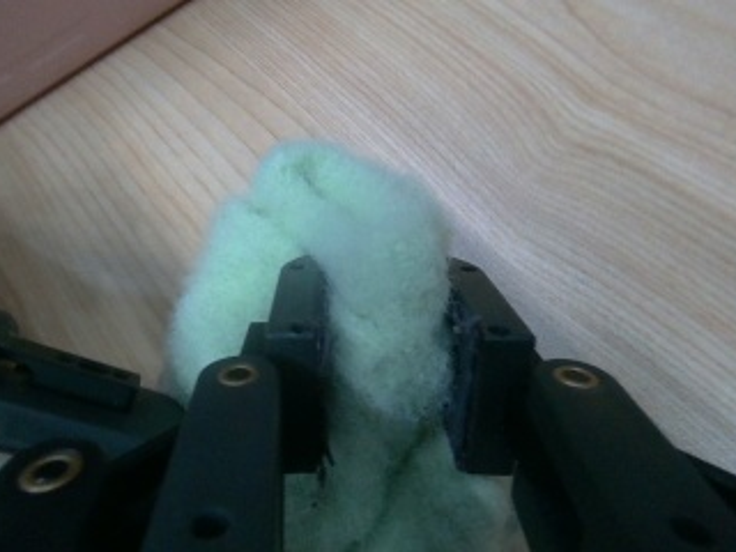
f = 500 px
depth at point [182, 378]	3.6 in
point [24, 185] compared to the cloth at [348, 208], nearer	The cloth at [348, 208]
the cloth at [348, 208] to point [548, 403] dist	1.8 in
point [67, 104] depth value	7.5 in
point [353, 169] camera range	3.7 in
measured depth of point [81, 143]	7.1 in
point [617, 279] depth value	5.1 in
